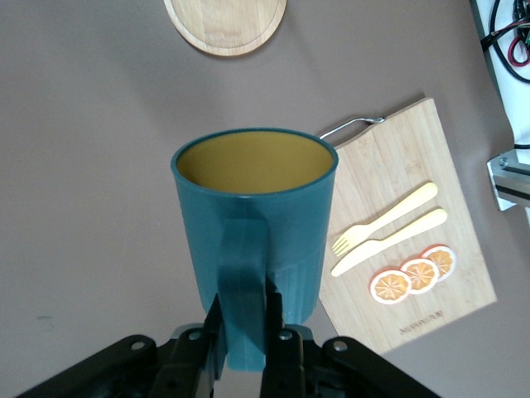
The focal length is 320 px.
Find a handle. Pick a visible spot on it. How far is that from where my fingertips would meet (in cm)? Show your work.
Where the fingertips would meet: at (247, 324), depth: about 16.4 cm
Handle: at (427, 191), depth: about 41.9 cm
Forward = object depth - fingertip depth = 41.9 - 16.4 = 25.5 cm
Right of the fingertips: about 22.0 cm
Down from the fingertips: about -7.7 cm
Straight-line distance = sqrt(forward^2 + right^2 + down^2) = sqrt(25.5^2 + 22.0^2 + (-7.7)^2) = 34.5 cm
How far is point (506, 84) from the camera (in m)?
0.419
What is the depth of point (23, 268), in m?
0.427
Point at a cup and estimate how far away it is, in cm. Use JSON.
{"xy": [254, 186], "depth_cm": 19.3}
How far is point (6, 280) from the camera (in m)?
0.430
